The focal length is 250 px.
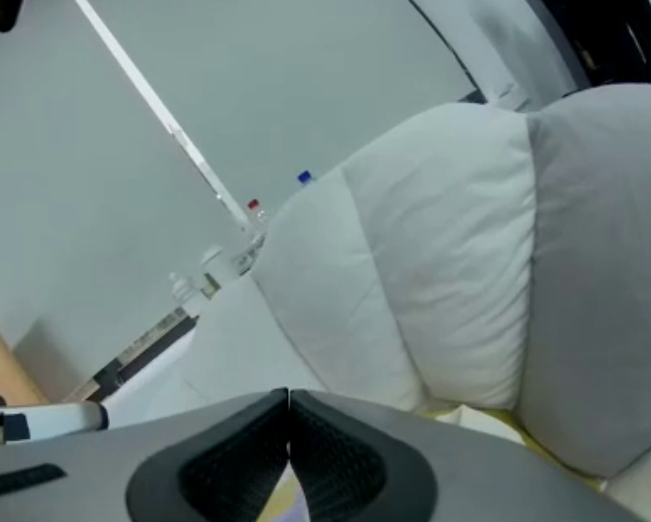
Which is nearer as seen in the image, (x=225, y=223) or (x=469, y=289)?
(x=469, y=289)

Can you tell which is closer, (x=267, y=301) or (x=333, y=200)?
(x=333, y=200)

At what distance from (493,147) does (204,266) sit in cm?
79.3

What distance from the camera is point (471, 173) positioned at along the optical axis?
0.803 feet

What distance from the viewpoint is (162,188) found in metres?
0.827

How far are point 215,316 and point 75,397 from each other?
100.2cm

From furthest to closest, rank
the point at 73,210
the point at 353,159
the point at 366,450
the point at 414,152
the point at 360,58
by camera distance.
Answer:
the point at 360,58 > the point at 73,210 > the point at 353,159 > the point at 414,152 > the point at 366,450

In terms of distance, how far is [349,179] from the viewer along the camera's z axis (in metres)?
0.390

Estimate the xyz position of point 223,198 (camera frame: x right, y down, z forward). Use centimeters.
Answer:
(-38.9, -24.4, 91.6)

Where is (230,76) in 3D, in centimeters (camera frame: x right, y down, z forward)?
(-38.2, -79.2, 90.1)

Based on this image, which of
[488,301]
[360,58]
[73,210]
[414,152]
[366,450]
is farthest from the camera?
[360,58]

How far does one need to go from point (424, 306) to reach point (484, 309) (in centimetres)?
6.7

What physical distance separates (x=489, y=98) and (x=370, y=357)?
2.054 m

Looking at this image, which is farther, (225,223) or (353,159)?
(225,223)

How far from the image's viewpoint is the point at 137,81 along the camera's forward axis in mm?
752

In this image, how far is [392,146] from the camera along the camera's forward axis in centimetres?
33.3

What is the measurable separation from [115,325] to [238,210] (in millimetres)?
677

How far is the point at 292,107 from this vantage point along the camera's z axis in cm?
101.0

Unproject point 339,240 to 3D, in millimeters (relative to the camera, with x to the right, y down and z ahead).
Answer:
(21, -29, 373)

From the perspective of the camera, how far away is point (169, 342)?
918mm

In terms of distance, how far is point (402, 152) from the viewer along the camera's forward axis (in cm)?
31.2

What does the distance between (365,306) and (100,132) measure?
3.787 ft

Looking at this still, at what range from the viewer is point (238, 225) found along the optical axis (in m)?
0.944
